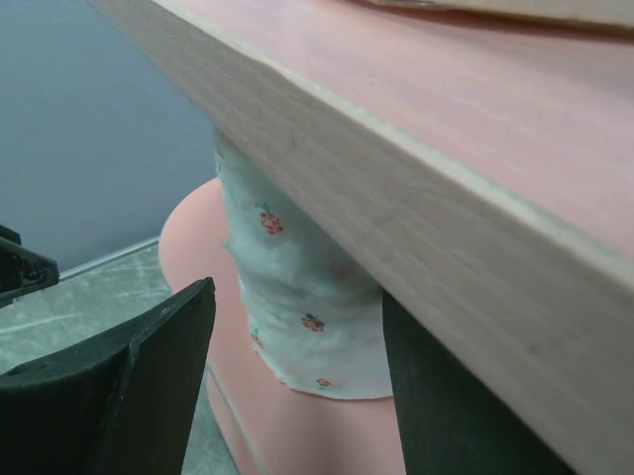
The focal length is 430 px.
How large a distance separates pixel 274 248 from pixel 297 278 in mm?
13

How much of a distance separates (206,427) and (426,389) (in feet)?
1.144

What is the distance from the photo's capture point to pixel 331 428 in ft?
0.604

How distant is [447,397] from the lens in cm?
7.5

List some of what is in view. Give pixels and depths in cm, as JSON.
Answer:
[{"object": "speckled roll", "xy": [301, 296], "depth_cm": 14.8}]

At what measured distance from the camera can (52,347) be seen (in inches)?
17.78

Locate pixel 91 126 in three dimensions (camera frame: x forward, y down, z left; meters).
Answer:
(0.502, -0.132, 0.267)

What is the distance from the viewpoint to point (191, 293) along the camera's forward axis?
12.7 cm

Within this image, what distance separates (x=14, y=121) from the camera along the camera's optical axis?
45.5 centimetres

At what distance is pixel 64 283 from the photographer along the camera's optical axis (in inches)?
20.65

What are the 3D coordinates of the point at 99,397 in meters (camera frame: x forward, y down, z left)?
(0.070, 0.026, 0.036)

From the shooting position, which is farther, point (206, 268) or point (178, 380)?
point (206, 268)

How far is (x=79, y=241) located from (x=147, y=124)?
0.185 metres

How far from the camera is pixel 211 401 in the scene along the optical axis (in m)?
0.377

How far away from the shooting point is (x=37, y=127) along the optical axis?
18.51 inches

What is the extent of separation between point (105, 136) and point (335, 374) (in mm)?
467

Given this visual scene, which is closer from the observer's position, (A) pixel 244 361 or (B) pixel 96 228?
(A) pixel 244 361

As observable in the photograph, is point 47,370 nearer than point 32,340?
Yes
